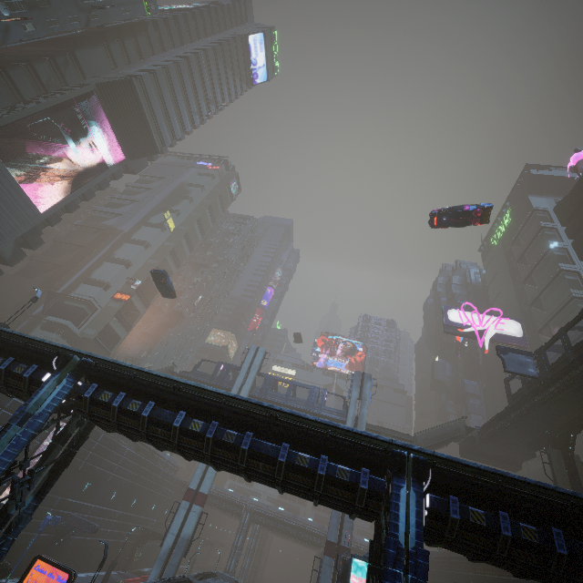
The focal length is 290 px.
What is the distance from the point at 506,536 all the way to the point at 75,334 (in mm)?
57818

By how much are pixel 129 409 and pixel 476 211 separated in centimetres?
2613

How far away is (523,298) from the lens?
55.9 meters

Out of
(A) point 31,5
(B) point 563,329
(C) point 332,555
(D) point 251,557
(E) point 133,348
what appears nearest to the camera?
(B) point 563,329

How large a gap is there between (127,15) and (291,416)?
2165 inches

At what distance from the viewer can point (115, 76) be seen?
37.5m

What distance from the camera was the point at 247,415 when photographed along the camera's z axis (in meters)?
10.5

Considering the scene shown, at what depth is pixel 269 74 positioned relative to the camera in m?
67.3

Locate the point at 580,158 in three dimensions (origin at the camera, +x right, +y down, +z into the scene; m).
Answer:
(42.60, -19.66, 42.94)

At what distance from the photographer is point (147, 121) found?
39875 mm

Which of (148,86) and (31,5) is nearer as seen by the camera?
(31,5)

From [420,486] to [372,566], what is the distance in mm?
3441

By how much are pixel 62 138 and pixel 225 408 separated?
5885 centimetres

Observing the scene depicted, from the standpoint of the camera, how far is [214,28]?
195 feet

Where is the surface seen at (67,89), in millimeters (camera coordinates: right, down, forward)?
(-25773, -23253, 33594)

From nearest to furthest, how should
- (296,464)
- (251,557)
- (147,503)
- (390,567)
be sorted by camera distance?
(390,567)
(296,464)
(147,503)
(251,557)

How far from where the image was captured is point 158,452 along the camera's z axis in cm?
4406

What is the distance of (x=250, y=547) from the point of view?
59.4m

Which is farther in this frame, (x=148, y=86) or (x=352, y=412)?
(x=148, y=86)

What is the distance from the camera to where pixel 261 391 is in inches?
1443

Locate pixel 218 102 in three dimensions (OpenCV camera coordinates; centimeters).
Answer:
(-1388, -3577, 5516)

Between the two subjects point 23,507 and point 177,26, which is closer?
point 23,507

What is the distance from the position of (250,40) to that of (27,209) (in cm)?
5620
